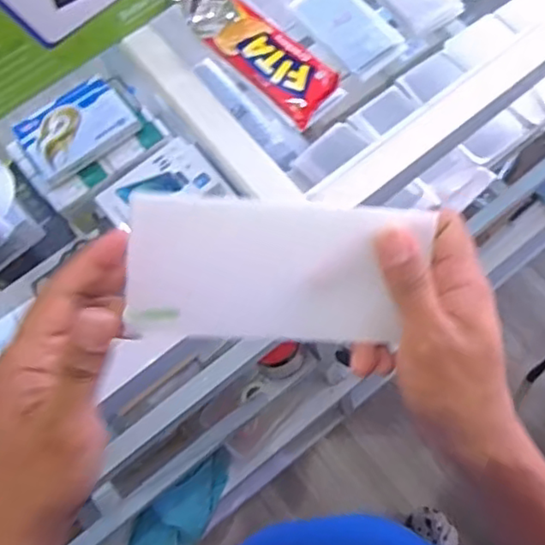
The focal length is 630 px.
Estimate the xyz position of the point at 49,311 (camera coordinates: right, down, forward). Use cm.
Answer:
(-11.1, 1.9, 33.4)

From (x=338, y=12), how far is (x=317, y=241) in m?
0.60

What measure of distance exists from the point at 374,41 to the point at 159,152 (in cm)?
31.8

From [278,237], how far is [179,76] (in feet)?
0.93

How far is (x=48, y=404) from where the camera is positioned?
1.060 ft

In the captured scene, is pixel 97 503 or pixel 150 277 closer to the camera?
pixel 150 277

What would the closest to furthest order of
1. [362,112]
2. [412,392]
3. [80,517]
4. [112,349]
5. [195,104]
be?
[412,392] < [112,349] < [195,104] < [362,112] < [80,517]

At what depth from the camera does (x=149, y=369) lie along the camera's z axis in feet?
1.55

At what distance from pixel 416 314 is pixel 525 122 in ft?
1.79

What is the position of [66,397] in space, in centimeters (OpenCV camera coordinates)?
(-9.7, 5.9, 31.7)

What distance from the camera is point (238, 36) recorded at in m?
0.54

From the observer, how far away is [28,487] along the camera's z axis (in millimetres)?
323

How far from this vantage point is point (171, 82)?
1.829ft

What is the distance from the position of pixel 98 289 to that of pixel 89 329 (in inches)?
1.93

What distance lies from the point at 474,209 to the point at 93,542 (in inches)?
29.35

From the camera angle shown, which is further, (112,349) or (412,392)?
(112,349)

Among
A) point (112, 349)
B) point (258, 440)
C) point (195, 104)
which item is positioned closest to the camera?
point (112, 349)

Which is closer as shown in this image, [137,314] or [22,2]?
[137,314]

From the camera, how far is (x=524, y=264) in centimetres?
147.3

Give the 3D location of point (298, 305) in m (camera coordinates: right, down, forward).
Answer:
(0.015, 0.018, 0.346)

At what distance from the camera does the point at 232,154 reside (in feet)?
1.81

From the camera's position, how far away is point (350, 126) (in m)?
0.79

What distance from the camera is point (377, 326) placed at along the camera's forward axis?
351 millimetres
